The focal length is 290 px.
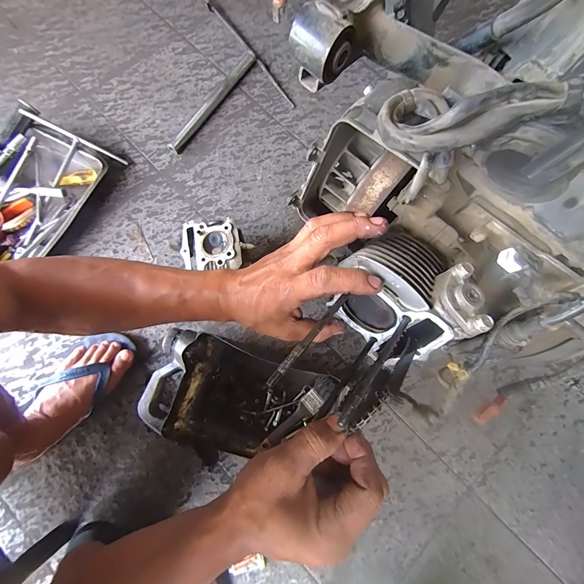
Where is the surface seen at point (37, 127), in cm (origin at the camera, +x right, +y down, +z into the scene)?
(-53.4, -34.6, 60.6)

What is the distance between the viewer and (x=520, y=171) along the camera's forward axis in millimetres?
183

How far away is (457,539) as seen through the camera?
509 millimetres

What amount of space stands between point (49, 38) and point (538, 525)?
150.9 centimetres

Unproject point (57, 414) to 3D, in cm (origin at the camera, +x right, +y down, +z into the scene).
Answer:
(-37.4, 19.4, 46.4)

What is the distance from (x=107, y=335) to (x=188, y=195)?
33.7 centimetres

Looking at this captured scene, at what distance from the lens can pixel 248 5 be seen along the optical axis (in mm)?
774

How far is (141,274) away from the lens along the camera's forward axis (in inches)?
12.02

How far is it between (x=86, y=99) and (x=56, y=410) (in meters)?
0.70

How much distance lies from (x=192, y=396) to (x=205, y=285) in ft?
1.08

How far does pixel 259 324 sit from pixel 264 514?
0.14 metres

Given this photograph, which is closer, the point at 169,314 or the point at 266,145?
the point at 169,314

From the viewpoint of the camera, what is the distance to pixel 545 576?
49.0 cm

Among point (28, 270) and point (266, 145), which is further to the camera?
point (266, 145)

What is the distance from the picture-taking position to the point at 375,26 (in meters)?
0.20

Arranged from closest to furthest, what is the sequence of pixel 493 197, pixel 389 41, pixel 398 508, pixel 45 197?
pixel 389 41, pixel 493 197, pixel 398 508, pixel 45 197

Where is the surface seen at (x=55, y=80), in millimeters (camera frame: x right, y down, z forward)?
(-576, -516, 700)

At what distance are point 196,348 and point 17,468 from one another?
0.36 meters

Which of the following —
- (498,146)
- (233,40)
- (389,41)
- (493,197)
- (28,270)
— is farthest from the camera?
(233,40)

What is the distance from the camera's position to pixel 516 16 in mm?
194

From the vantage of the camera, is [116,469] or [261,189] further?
[261,189]

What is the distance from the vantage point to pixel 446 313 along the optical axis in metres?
0.21

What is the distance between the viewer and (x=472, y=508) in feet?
1.69
